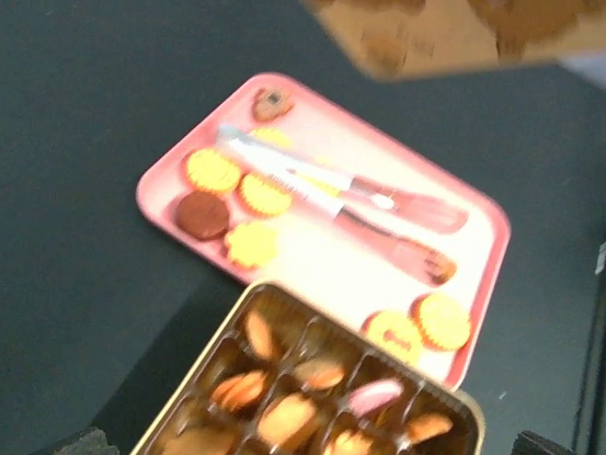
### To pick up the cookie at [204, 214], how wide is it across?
Approximately 0.044 m.

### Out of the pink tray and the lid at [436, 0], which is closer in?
The lid sits closer.

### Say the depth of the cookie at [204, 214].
Looks like 0.386 m.

